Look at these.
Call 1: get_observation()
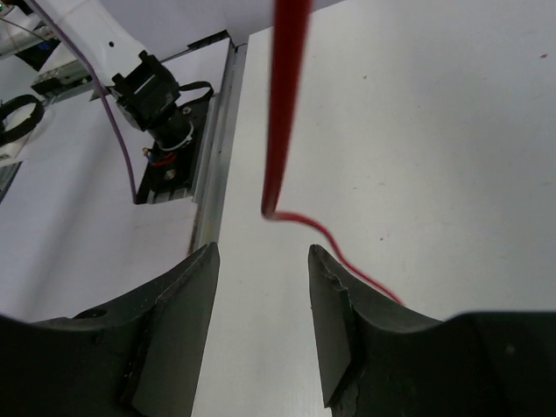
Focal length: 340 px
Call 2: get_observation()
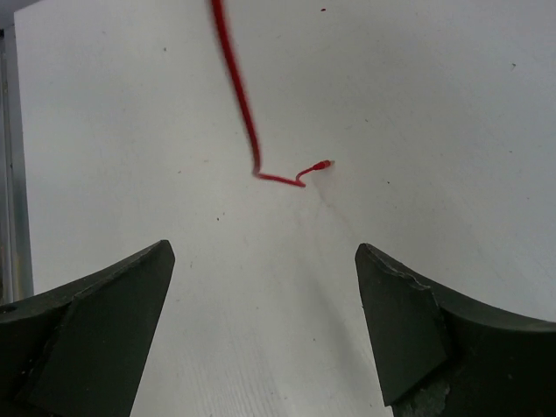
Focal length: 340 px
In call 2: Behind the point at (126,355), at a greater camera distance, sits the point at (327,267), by 18 centimetres.
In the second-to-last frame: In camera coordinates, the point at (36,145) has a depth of 80 centimetres.
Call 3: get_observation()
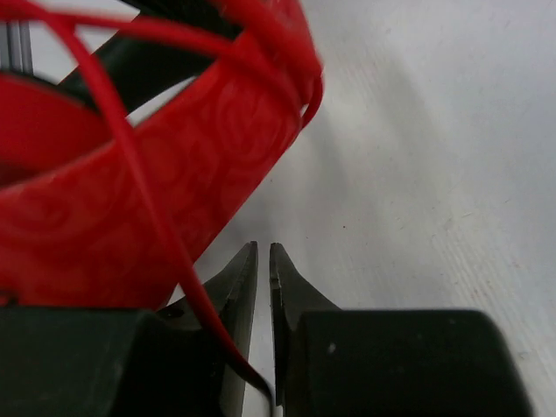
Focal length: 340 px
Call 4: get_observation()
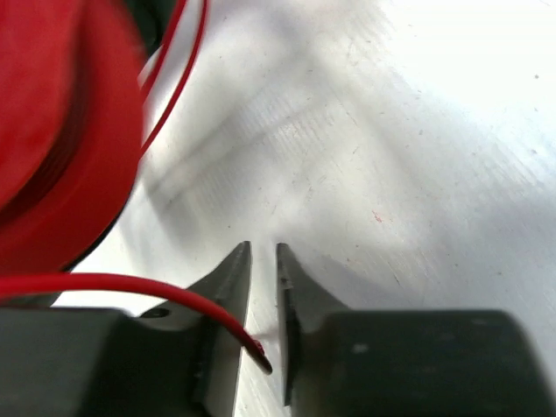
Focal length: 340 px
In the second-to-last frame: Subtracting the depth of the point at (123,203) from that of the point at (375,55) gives 12 centimetres.
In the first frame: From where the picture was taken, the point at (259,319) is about 35 centimetres away.
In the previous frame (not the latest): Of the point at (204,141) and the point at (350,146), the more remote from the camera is the point at (350,146).
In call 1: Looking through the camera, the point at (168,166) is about 54 centimetres away.
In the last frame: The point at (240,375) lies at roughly 17 centimetres from the camera.
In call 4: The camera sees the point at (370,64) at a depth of 14 centimetres.
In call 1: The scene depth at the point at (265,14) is 71 centimetres.
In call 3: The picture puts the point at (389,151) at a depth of 18 centimetres.
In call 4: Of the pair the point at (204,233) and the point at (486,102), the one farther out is the point at (204,233).
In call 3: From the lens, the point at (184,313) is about 7 centimetres away.
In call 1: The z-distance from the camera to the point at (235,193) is 47 centimetres.
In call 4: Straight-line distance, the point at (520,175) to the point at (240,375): 15 centimetres.
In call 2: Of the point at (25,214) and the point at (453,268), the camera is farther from the point at (25,214).
